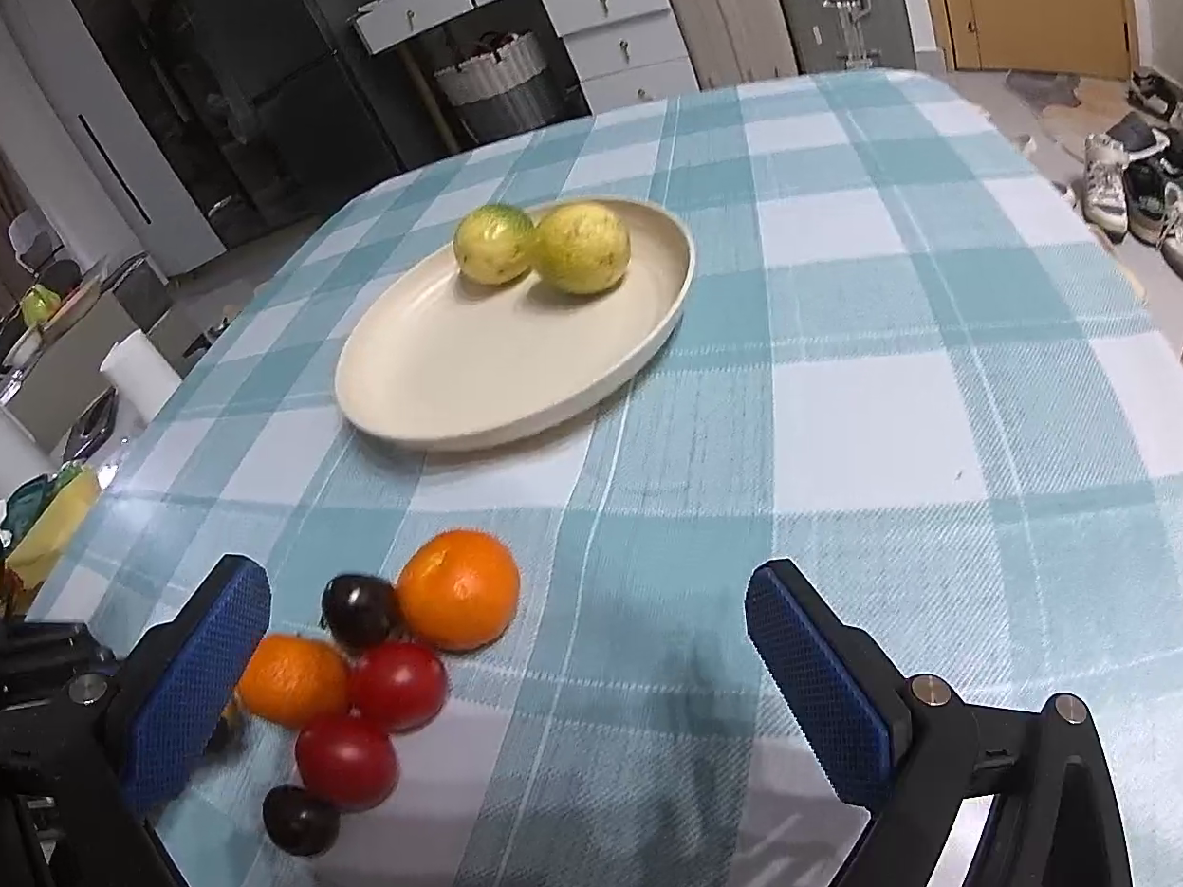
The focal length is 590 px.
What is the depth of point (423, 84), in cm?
182.9
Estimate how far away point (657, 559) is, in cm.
18.4
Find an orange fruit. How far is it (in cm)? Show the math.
Position in the image: (460, 586)
Edge pixels: (416, 635), (505, 546)
Span in pixels = √((505 − 416)² + (635 − 546)²) = 126 px
Physical span ≈ 4.0 cm
Distance = focal length × physical span ÷ span in pixels = 590 × 4.0 ÷ 126 = 18.7 cm
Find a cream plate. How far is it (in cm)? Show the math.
Position in the image: (450, 363)
Edge pixels: (335, 388), (690, 278)
Span in pixels = √((690 − 335)² + (388 − 278)²) = 372 px
Physical span ≈ 18.9 cm
Distance = focal length × physical span ÷ span in pixels = 590 × 18.9 ÷ 372 = 30.0 cm
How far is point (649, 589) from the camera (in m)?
0.177
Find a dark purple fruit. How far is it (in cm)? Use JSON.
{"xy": [302, 822], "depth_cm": 13.8}
